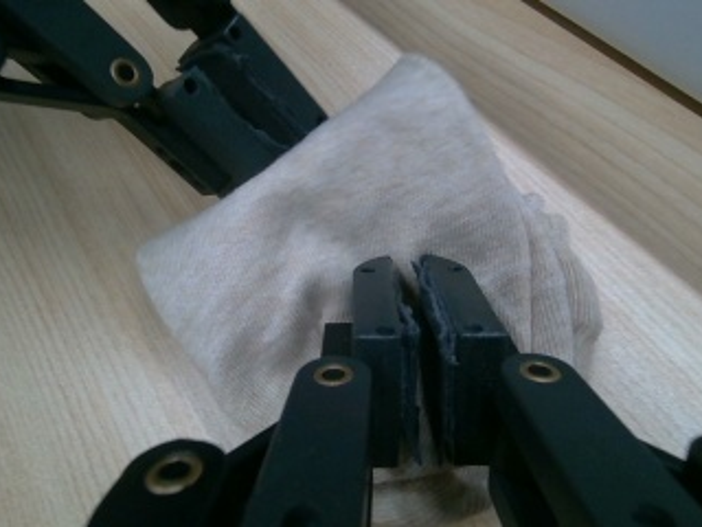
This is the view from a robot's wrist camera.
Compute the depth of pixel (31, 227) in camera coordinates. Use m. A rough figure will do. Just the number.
0.15

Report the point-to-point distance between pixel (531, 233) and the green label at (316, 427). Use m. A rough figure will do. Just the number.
No green label visible

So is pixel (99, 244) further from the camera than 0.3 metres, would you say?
No

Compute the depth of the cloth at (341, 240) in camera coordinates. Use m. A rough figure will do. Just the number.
0.09

